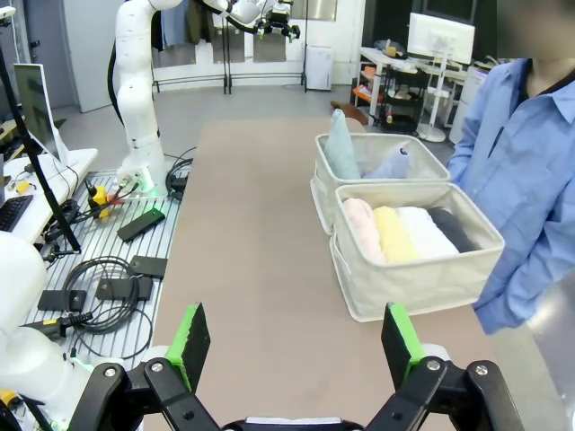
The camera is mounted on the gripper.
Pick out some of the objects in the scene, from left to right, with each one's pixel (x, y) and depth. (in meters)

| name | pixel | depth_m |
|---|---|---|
| black keyboard | [13, 209] | 0.850 |
| computer monitor | [30, 79] | 0.752 |
| light blue cloth | [173, 20] | 3.270 |
| white computer tower | [319, 65] | 3.823 |
| light blue cloth | [339, 152] | 0.729 |
| pink rolled towel | [361, 216] | 0.601 |
| white fabric storage basket | [371, 150] | 0.819 |
| yellow rolled towel | [395, 241] | 0.582 |
| white fabric storage basket | [423, 286] | 0.502 |
| white rolled towel | [427, 239] | 0.570 |
| computer monitor | [429, 36] | 2.528 |
| dark gray rolled towel | [446, 221] | 0.636 |
| white computer tower | [476, 77] | 2.595 |
| light blue cloth | [517, 166] | 0.570 |

